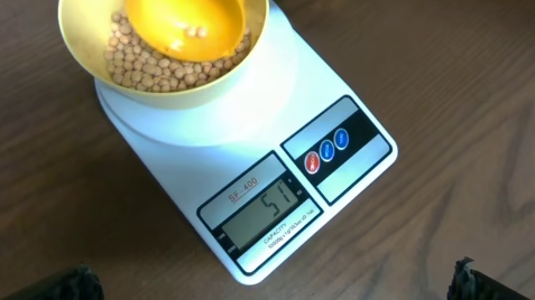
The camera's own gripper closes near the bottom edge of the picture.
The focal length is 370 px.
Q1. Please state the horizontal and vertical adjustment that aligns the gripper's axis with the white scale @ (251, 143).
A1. 18 mm to the left, then 28 mm down

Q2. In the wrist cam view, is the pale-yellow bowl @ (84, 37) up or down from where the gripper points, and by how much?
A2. 44 mm up

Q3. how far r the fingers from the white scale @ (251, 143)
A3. 165 mm

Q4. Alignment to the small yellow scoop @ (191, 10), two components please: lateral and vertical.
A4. 53 mm to the left, then 58 mm up

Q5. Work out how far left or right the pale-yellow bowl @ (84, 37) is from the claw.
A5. 114 mm to the left

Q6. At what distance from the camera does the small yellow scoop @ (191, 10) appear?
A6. 224 mm

